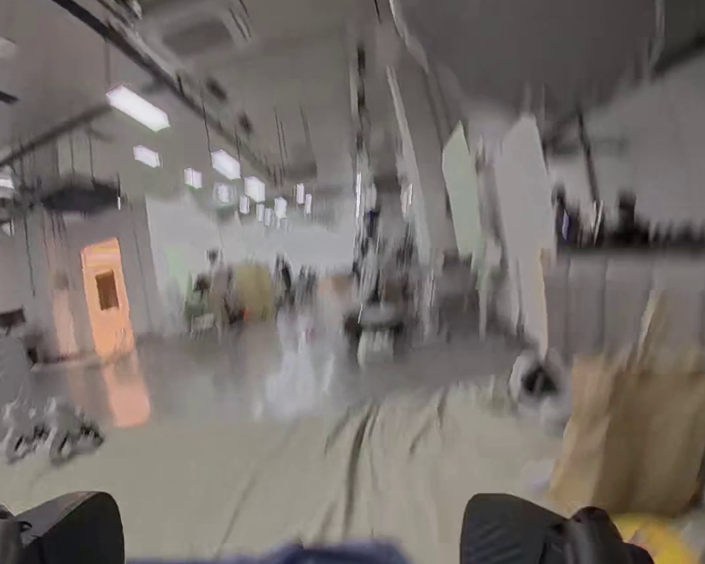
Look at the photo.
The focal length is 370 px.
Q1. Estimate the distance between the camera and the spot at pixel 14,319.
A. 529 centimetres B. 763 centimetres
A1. A

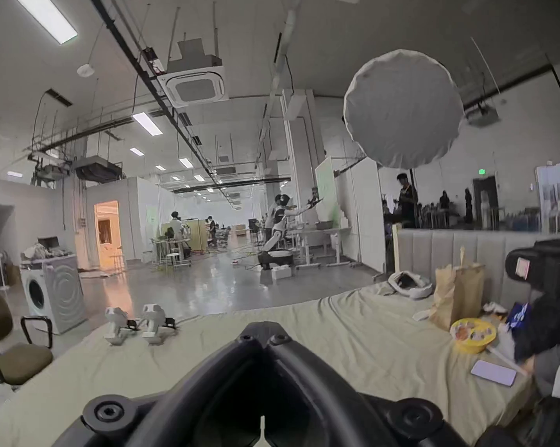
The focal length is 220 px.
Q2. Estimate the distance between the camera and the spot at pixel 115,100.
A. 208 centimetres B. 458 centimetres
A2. B

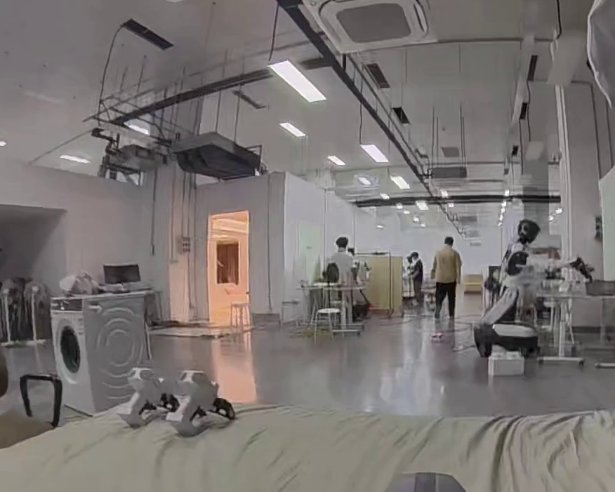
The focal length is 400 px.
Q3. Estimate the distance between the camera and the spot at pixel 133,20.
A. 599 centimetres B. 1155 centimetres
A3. A

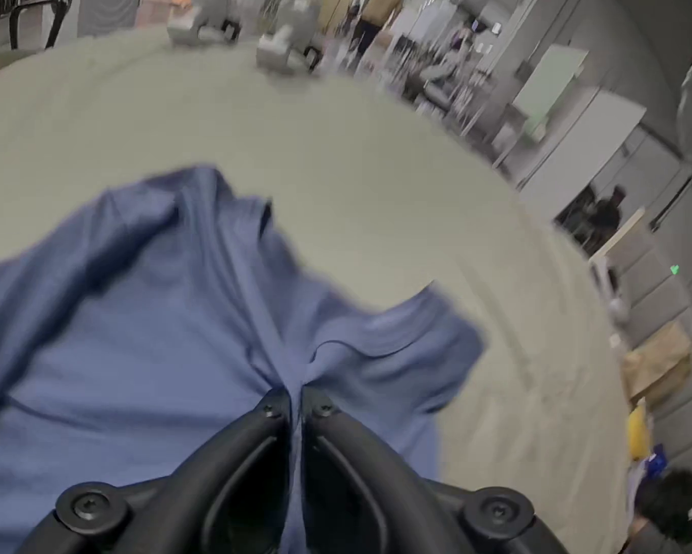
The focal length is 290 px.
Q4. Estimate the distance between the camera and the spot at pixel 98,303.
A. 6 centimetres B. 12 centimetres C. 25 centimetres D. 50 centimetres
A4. B

